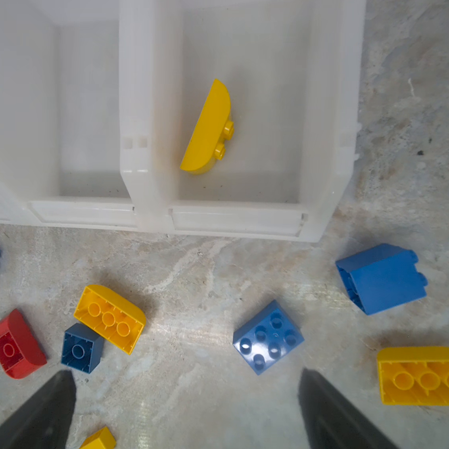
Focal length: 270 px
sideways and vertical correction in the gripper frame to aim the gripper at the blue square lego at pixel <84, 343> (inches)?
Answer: Left by 4.2 in / down by 4.5 in.
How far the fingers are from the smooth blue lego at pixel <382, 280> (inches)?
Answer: Approx. 6.2 in.
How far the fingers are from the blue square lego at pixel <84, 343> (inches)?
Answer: Approx. 7.7 in.
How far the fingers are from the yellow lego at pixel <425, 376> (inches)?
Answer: Approx. 8.0 in.
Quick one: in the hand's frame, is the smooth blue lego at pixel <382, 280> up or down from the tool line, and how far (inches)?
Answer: Down by 0.8 in.
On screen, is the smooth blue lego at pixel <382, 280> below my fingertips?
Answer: No.
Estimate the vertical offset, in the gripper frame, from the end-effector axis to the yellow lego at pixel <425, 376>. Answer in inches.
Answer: Down by 3.4 in.
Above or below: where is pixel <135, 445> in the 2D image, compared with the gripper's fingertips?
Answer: Below.
